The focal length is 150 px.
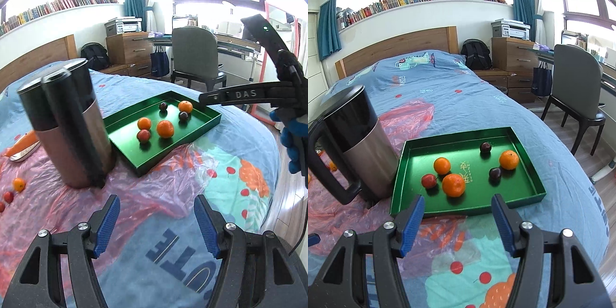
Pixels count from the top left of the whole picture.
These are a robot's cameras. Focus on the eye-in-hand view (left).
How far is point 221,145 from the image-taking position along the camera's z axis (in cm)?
34.0

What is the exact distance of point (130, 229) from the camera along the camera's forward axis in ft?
0.694

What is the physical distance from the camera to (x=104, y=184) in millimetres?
274

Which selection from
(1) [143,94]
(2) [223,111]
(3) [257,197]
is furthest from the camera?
(1) [143,94]

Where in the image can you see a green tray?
[212,118]

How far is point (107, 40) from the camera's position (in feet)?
4.696

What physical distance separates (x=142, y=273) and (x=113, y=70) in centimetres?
180.6

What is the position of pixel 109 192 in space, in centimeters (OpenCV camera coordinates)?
(-8.4, 7.1, 25.7)

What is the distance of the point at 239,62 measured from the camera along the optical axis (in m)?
1.172

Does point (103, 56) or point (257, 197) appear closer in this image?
point (257, 197)

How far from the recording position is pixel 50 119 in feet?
0.548

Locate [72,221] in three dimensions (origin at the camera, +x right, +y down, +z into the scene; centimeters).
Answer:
(-15.1, 12.2, 21.8)

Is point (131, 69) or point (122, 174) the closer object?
point (122, 174)

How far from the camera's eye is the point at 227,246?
0.060 metres

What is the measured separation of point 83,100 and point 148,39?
1.595 meters

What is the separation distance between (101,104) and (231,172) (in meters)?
0.510

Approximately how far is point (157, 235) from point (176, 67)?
132.2cm

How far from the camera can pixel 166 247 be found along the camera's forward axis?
195 millimetres

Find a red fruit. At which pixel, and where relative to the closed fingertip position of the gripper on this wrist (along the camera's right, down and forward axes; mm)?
[143, 135], offset (-25, -84, 215)

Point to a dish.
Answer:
(24, 153)
